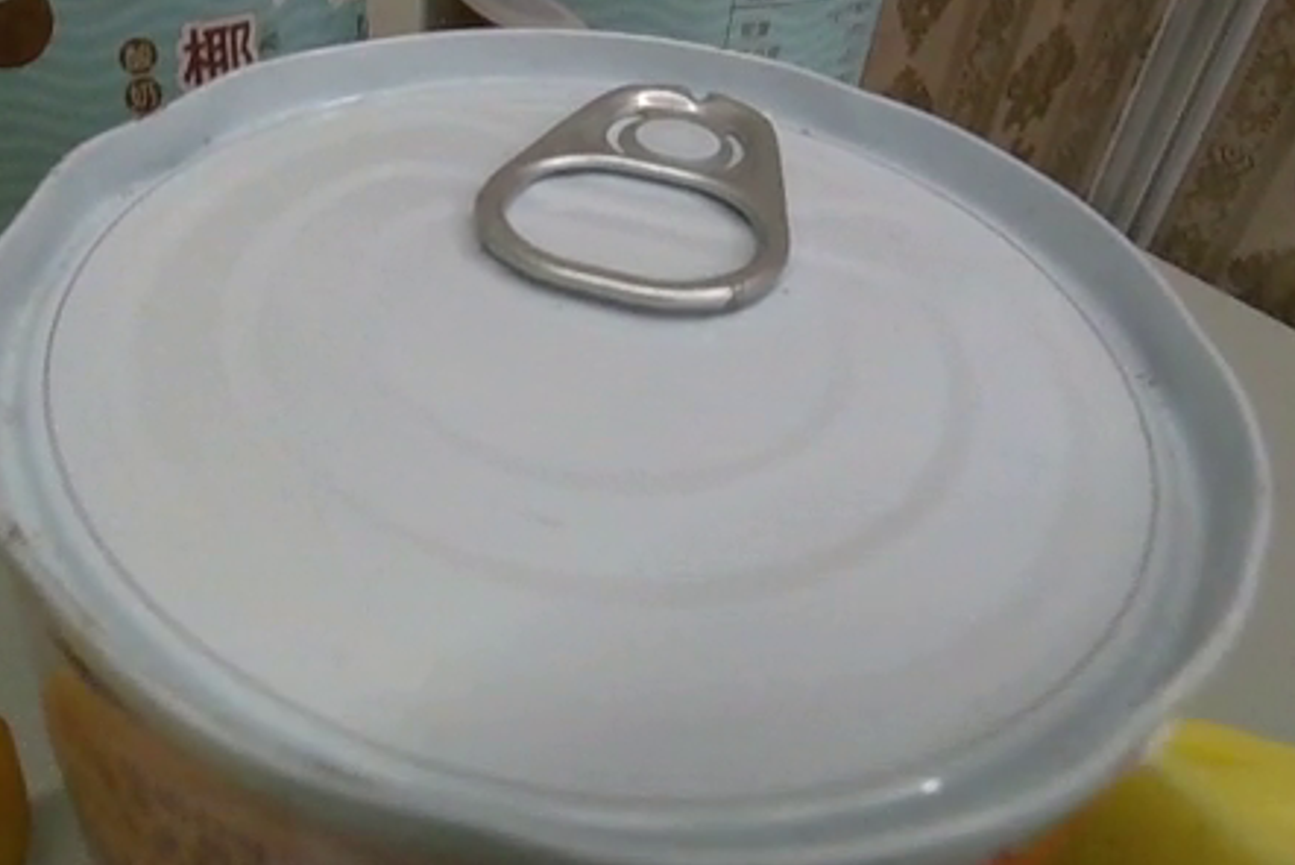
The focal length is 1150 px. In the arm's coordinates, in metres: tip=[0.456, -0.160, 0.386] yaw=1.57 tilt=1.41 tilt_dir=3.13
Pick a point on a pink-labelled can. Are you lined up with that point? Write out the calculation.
Pink-labelled can: at (602, 491)
Where the gripper would land if it went straight down: (515, 762)
Offset right in the image ≈ 0.002 m
Offset up in the image ≈ -0.010 m, after correcting for the viewing angle (in raw pixels, the point is above the landing spot)
Image right, in the arm's axes = (cos(yaw), sin(yaw)) = (cos(1.57), sin(1.57)) = (0.001, 1.000)
Image up, in the arm's axes = (-sin(yaw), cos(yaw)) = (-1.000, 0.001)
Move = offset right × image right + offset up × image up = 0.002 × (0.001, 1.000) + (-0.010) × (-1.000, 0.001) = (0.010, 0.002) m
Goal = tip + move = (0.456, -0.160) + (0.010, 0.002) = (0.466, -0.158) m
Distance to move = √(0.010² + 0.002²) = 0.010 m
Lined up (within 0.02 m)? 0.010 < 0.02, so yes
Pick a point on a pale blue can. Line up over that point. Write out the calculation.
Pale blue can: at (19, 51)
Where the gripper would land if it went straight down: (515, 762)
Offset right in the image ≈ -0.050 m
Offset up in the image ≈ 0.050 m
Image right, in the arm's axes = (cos(yaw), sin(yaw)) = (cos(1.57), sin(1.57)) = (0.001, 1.000)
Image up, in the arm's axes = (-sin(yaw), cos(yaw)) = (-1.000, 0.001)
Move = offset right × image right + offset up × image up = -0.050 × (0.001, 1.000) + 0.050 × (-1.000, 0.001) = (-0.050, -0.050) m
Goal = tip + move = (0.456, -0.160) + (-0.050, -0.050) = (0.406, -0.210) m
Distance to move = √((-0.050)² + (-0.050)²) = 0.071 m
Lined up already (within 0.02 m)? 0.071 ≥ 0.02, so no
